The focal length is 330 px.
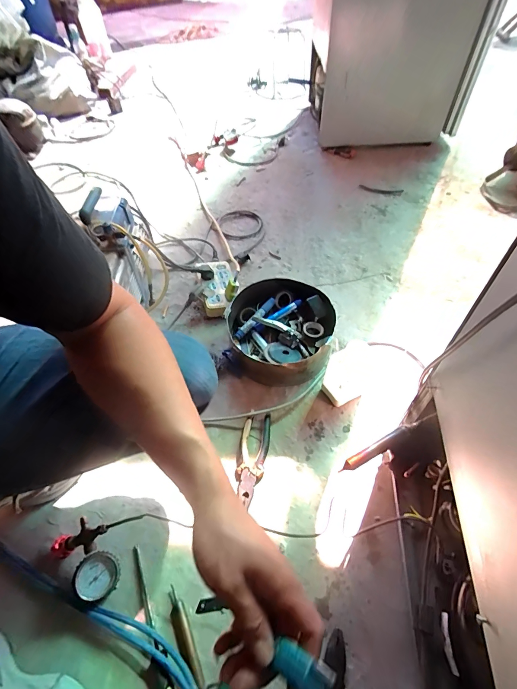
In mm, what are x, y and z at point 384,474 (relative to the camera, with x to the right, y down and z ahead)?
(232, 240, 600)

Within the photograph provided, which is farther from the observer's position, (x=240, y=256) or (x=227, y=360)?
(x=240, y=256)

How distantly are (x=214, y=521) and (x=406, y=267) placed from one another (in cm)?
91.6

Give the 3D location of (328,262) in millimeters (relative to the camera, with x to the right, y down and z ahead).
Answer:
(206, -240, 984)

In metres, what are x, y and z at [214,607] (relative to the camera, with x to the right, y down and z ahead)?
(-0.068, 0.408, 0.504)

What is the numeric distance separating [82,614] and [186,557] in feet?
0.56

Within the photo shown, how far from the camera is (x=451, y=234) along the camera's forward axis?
1031 millimetres

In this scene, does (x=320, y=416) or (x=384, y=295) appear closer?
(x=320, y=416)

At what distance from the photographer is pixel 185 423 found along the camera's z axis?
32.3 cm

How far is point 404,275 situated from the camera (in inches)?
37.11

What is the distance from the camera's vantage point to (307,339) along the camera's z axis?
2.412 ft

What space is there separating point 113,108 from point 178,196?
2.616ft

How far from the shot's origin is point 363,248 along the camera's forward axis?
1026 mm

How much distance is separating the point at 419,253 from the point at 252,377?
2.161ft

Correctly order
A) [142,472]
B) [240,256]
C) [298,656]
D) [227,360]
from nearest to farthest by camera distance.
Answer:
[298,656]
[142,472]
[227,360]
[240,256]

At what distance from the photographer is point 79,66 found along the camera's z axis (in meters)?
1.68

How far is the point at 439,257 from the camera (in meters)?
0.97

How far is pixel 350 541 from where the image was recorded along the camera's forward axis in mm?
538

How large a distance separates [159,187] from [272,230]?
0.61 metres

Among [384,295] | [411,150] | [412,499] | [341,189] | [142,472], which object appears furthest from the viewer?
[411,150]

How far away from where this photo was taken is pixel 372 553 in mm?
525

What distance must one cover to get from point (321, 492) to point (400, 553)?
0.15 metres

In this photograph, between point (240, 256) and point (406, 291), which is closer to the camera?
point (406, 291)
